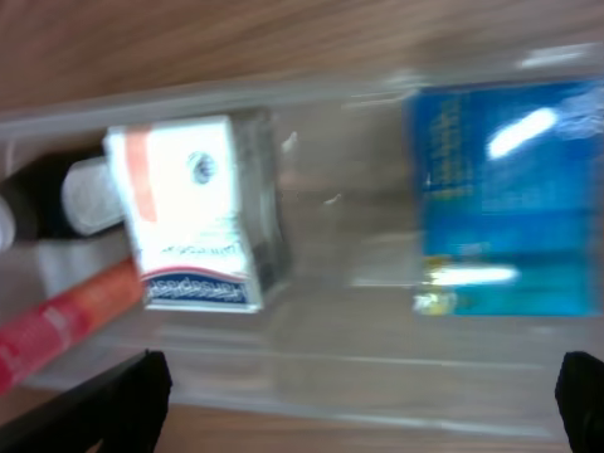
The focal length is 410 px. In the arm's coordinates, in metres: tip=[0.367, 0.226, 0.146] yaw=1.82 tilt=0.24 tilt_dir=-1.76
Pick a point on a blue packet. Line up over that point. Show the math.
Blue packet: pixel (510, 140)
Where the gripper would land: (415, 203)
Error right in the image: about 0.043 m
Error up in the image: about 0.042 m
Image right, in the arm's axes = (cos(yaw), sin(yaw)) = (cos(1.82), sin(1.82)) = (-0.247, 0.969)
Image up, in the arm's axes = (-sin(yaw), cos(yaw)) = (-0.969, -0.247)
Move = error right * image right + error up * image up = 0.043 * (-0.247, 0.969) + 0.042 * (-0.969, -0.247) = (-0.051, 0.031) m
New position = tip + move = (0.367, 0.226) + (-0.051, 0.031) = (0.316, 0.257) m
Length of the move = sqrt((-0.051)^2 + 0.031^2) = 0.060 m
Already lined up (within 0.02 m)? 0.060 >= 0.02, so no
